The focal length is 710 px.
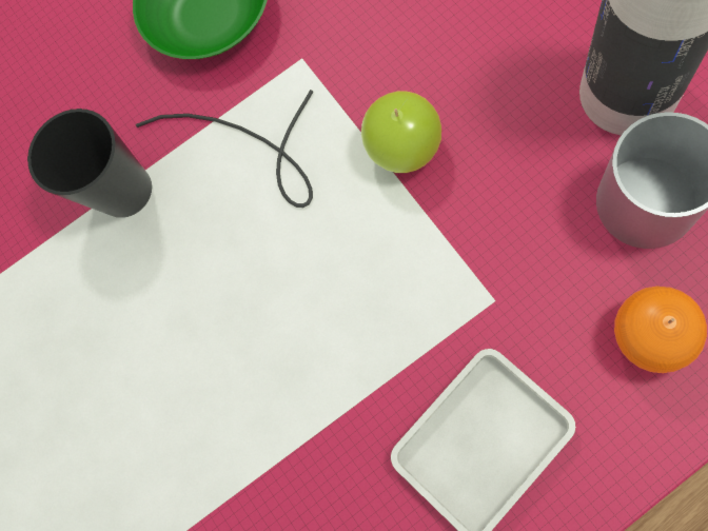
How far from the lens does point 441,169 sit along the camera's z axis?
660 mm

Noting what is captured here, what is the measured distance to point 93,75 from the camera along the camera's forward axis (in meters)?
0.754

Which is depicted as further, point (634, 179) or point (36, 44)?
point (36, 44)

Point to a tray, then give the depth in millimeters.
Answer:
(483, 443), 588 millimeters

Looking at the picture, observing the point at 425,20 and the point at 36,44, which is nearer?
the point at 425,20

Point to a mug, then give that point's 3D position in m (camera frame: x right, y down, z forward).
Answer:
[664,178], at (0.273, -0.076, 0.616)

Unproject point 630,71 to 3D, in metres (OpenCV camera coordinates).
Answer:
(0.212, -0.149, 0.539)

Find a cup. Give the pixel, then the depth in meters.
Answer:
(82, 158), 0.682 meters

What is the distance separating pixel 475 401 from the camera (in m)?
0.598

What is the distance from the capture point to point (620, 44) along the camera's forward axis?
1.709ft

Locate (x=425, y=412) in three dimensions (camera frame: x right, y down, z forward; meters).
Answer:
(0.059, 0.122, 0.589)

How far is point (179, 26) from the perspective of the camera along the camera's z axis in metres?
0.746

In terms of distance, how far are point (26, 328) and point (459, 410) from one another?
0.415 m

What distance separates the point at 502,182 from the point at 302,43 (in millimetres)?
249

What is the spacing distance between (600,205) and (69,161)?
0.481 meters

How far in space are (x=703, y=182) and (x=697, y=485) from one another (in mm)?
934

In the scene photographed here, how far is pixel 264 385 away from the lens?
25.06 inches

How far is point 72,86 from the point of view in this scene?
0.754 meters

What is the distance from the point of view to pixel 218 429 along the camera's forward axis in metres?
0.634
